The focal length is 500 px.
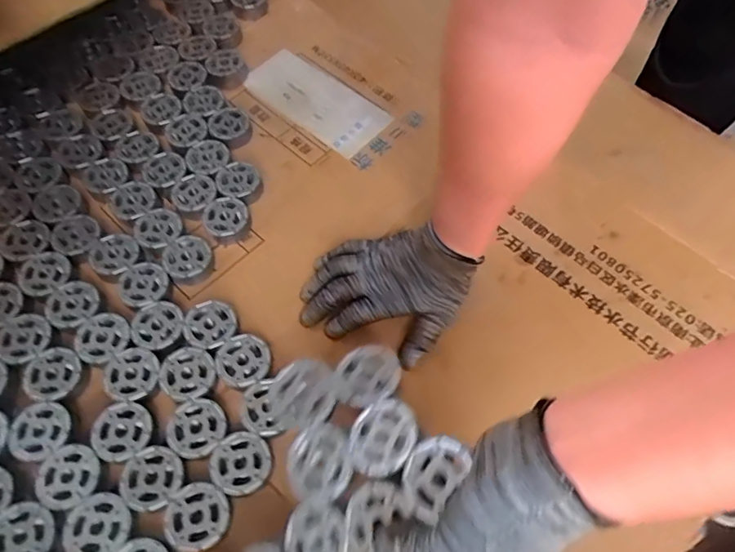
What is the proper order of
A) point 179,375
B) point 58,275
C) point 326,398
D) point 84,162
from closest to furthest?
point 326,398, point 179,375, point 58,275, point 84,162

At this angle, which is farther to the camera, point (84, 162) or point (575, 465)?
point (84, 162)

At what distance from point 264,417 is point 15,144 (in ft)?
1.574

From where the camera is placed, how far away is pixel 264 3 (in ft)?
2.447

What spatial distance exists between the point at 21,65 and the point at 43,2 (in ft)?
0.299

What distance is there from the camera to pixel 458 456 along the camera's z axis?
329mm

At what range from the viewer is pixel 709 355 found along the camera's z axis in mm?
263

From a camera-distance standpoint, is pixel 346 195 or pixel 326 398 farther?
pixel 346 195

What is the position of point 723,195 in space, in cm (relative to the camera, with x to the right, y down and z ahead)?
(45.5, -10.3, 64.2)

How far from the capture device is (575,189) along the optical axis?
24.26 inches

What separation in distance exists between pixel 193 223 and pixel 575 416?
1.515 ft

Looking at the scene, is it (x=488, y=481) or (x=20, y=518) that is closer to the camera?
(x=488, y=481)

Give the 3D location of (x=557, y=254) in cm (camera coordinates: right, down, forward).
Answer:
(21.4, -2.4, 56.5)

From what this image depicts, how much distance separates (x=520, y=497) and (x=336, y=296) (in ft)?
0.911

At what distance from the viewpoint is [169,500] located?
0.424 metres

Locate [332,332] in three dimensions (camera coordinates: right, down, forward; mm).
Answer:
(-35, 57, 508)

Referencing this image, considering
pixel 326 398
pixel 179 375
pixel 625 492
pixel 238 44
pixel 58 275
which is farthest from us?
pixel 238 44

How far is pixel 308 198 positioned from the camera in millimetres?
607

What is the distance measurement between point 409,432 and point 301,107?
47.2 cm

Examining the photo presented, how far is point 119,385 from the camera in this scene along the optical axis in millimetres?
473

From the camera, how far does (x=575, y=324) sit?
536 millimetres

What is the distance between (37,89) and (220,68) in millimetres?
239

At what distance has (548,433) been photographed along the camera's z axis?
0.282 m
